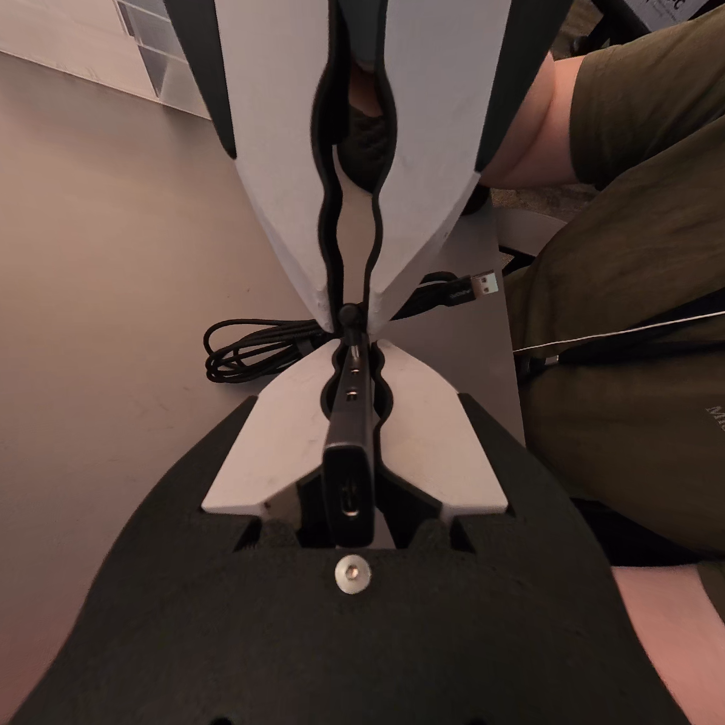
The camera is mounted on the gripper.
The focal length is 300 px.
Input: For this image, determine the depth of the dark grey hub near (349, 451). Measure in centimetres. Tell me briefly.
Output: Close to 5.3 centimeters.
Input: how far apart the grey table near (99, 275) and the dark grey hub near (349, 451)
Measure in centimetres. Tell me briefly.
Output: Estimated: 28.9 centimeters.
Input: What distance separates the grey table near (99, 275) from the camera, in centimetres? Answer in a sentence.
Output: The camera is 23.9 centimeters from the grey table near (99, 275).
